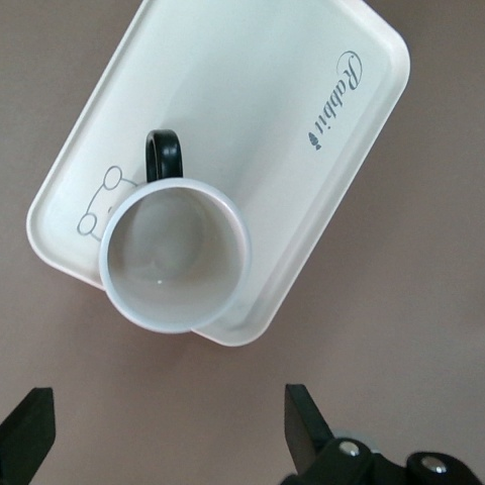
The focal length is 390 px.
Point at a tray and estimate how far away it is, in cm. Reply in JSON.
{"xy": [277, 93], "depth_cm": 32.5}
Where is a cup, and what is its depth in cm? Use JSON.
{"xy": [176, 245], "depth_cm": 32.4}
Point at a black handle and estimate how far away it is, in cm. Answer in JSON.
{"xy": [163, 143], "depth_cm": 25.1}
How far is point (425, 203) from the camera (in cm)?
38.1
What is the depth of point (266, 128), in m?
0.33
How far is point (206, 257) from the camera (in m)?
0.32
